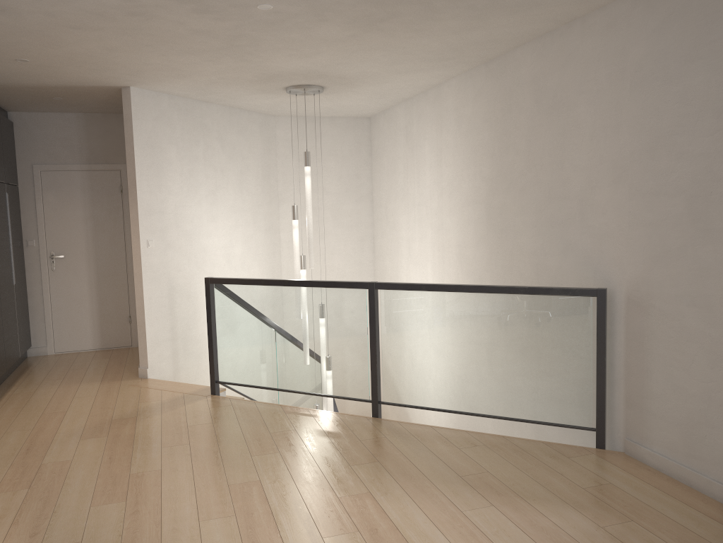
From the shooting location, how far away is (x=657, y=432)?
3.56 m

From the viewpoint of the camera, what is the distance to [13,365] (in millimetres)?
6400

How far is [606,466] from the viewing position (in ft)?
11.9

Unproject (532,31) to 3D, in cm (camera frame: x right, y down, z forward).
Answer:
(117, -164, 428)

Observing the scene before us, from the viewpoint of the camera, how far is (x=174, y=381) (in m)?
6.23

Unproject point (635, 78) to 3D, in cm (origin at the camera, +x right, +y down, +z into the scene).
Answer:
(156, -110, 357)

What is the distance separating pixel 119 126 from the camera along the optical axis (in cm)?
714

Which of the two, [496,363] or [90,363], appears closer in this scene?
[496,363]

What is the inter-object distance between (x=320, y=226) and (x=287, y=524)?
17.1 ft

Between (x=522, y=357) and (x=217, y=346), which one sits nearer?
(x=522, y=357)

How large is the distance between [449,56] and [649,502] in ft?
11.3

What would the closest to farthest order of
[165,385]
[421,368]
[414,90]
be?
[421,368], [165,385], [414,90]

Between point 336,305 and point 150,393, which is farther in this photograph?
point 150,393

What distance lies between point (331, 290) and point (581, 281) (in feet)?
5.82

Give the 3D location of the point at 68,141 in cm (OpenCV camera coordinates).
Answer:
(-327, -145, 699)

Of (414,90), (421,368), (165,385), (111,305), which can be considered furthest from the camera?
(111,305)

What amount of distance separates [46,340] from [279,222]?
2991 millimetres

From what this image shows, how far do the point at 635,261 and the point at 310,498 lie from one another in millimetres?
2283

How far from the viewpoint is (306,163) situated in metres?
5.91

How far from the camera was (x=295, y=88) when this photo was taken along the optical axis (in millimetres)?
5858

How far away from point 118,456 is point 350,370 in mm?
1681

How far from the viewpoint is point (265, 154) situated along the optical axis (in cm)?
749

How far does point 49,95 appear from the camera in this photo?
19.5ft
